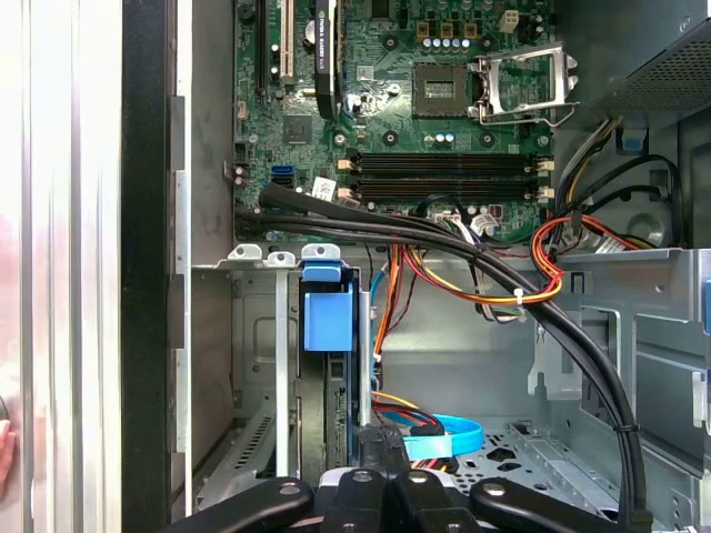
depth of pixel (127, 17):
18.0 cm
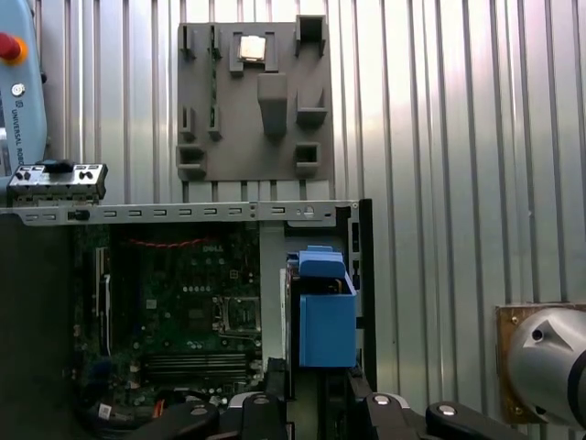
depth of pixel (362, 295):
32.3 cm
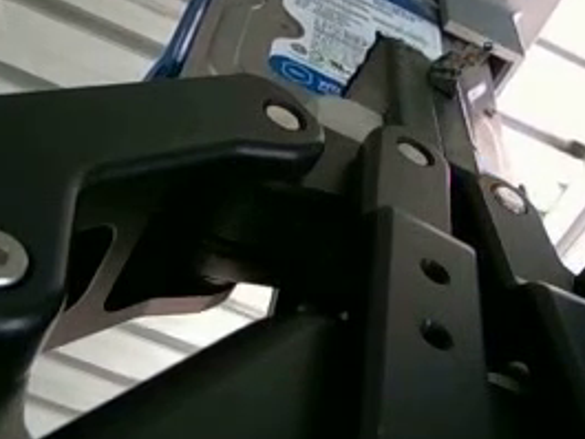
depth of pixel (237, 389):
7.8 cm
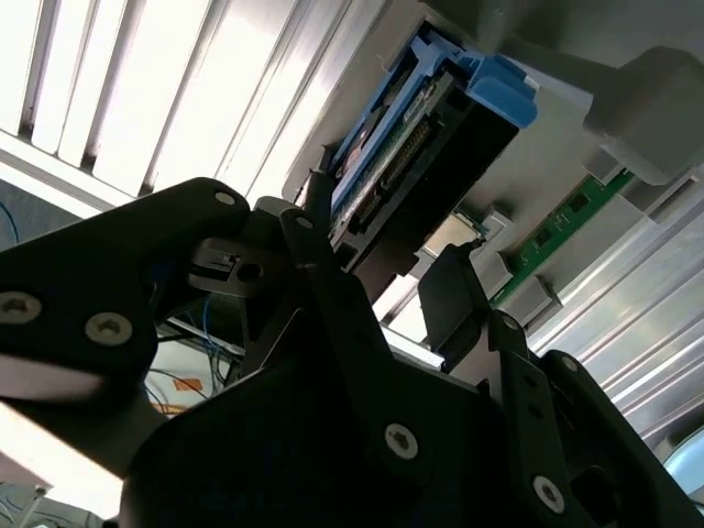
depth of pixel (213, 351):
130.3 cm
